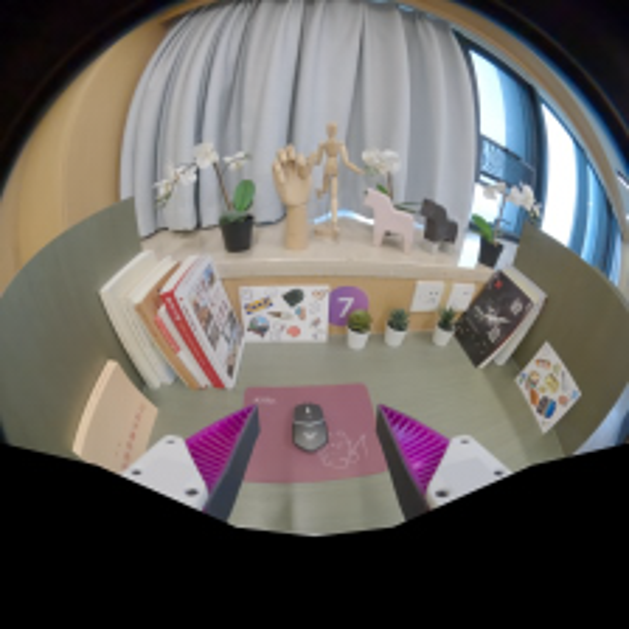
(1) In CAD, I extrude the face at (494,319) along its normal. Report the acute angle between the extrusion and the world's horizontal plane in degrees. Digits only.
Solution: 26
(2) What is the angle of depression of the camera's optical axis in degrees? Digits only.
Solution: 36
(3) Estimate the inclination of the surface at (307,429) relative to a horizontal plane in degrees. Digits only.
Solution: 11
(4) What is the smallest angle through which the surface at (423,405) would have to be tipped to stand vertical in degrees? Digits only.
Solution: 90
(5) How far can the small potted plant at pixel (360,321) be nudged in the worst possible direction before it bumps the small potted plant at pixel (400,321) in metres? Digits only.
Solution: 0.044
